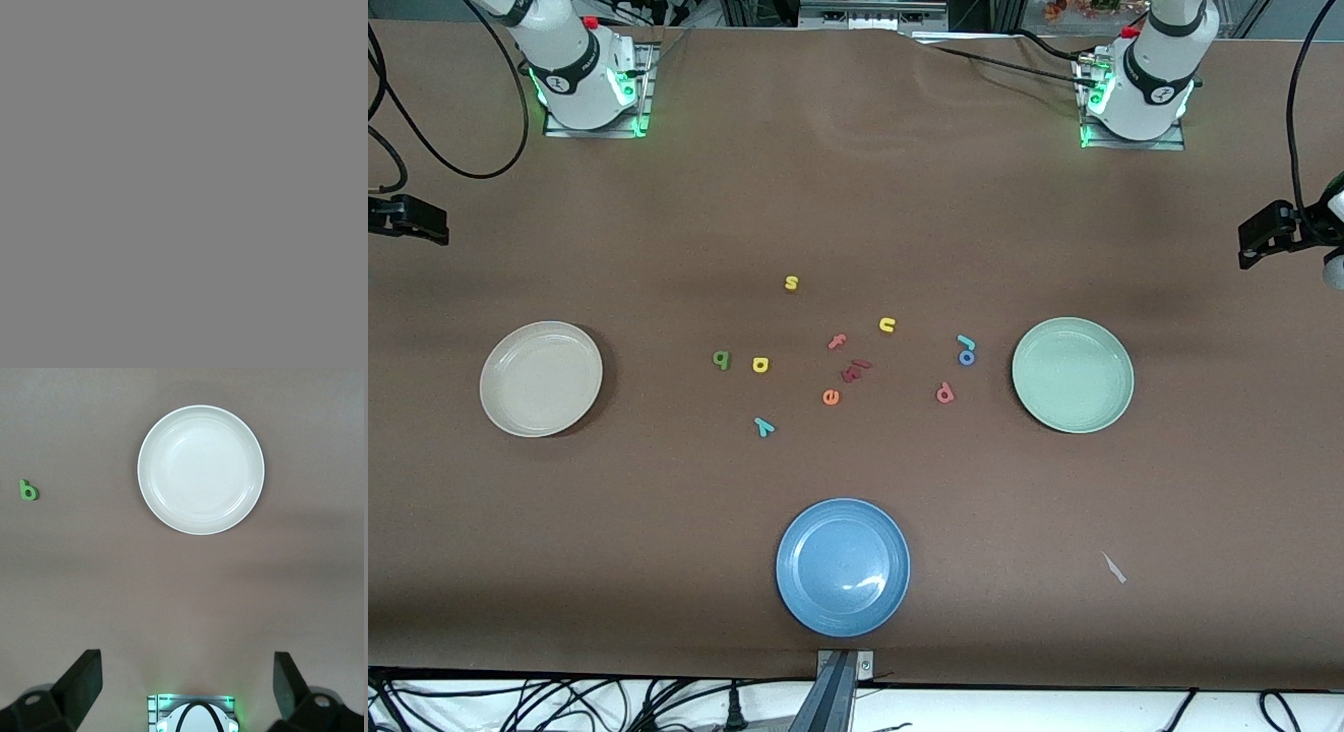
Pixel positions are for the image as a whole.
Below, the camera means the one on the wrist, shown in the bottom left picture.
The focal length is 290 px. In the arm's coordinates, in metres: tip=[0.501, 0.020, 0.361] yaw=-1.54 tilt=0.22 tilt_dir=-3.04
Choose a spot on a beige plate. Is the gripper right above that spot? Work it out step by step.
Beige plate: at (201, 469)
Spot straight below the gripper: (197, 517)
Offset right in the image ~ 0.007 m
Offset up in the image ~ 0.078 m
Image right, in the arm's axes = (cos(yaw), sin(yaw)) = (cos(-1.54), sin(-1.54)) = (0.031, -1.000)
Image up, in the arm's axes = (-sin(yaw), cos(yaw)) = (1.000, 0.031)
Move = offset right * image right + offset up * image up = 0.007 * (0.031, -1.000) + 0.078 * (1.000, 0.031) = (0.078, -0.005) m
Target = tip + move = (0.501, 0.020) + (0.078, -0.005) = (0.579, 0.015) m
Length of the move = sqrt(0.078**2 + (-0.005)**2) = 0.078 m
Lined up (within 0.02 m)? 0.078 >= 0.02, so no
